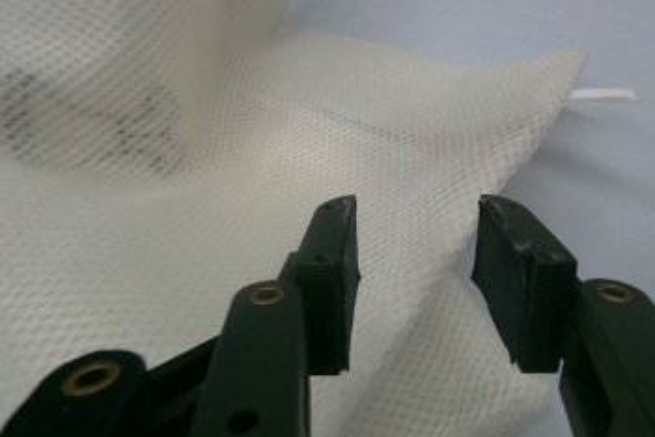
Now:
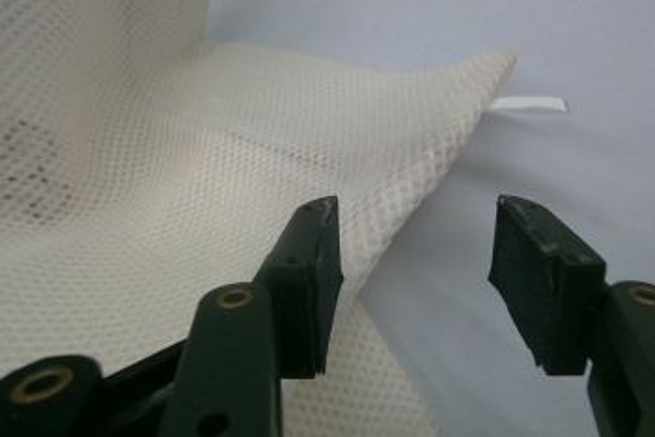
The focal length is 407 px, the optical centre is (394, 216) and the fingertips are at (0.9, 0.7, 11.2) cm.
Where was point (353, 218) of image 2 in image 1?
[444, 196]
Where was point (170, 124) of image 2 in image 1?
[263, 98]
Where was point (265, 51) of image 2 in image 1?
[342, 39]
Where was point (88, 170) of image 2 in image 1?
[198, 134]
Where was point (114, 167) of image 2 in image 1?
[216, 133]
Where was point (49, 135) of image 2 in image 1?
[177, 99]
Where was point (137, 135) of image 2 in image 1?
[233, 106]
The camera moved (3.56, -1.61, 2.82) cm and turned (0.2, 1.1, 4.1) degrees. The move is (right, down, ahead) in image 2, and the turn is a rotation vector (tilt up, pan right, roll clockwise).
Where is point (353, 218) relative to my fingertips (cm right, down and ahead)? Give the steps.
Same point in image 1: (444, 196)
Lens distortion: small
Corrected for the turn = (444, 196) rotated by (-0.2, -1.1, -4.1) degrees = (435, 194)
Parallax in x = 435 - 353 = 82 px
Pixels from centre = 435 - 394 = 41 px
Depth = (focal length · move right - pixels from centre · move ahead) / parallax = (407 · 3.56 - 41 · 2.82) / 82 = (1448.92 - 115.62) / 82 = 1333.3 / 82 = 16.3 cm
Right of the camera = (x - centre x) · depth / focal length = (353 - 394) · 16.3 / 407 = -1.6 cm
Down from the camera = (y - centre y) · depth / focal length = (218 - 216) · 16.3 / 407 = 0.1 cm
Offset = (right, down, depth) - fingertips = (-1.6, 0.1, 16.3) - (0.9, 0.7, 11.2) = (-2.5, -0.6, 5.1) cm
Would closing now pinch that exact spot? no
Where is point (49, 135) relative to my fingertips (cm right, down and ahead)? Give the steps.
Same point in image 1: (177, 99)
Lens distortion: small
Corrected for the turn = (177, 99) rotated by (-0.2, -1.1, -4.1) degrees = (159, 116)
Parallax in x = 159 - 49 = 110 px
Pixels from centre = 159 - 394 = -235 px
Depth = (focal length · move right - pixels from centre · move ahead) / parallax = (407 · 3.56 - (-235) · 2.82) / 110 = (1448.92 - (-662.7)) / 110 = 2111.62 / 110 = 19.2 cm
Right of the camera ≈ -16.5 cm
Down from the camera ≈ -3.9 cm
Offset = (right, down, depth) - fingertips = (-16.5, -3.9, 19.2) - (0.9, 0.7, 11.2) = (-17.4, -4.6, 8.0) cm
Would closing now pinch that exact spot? no
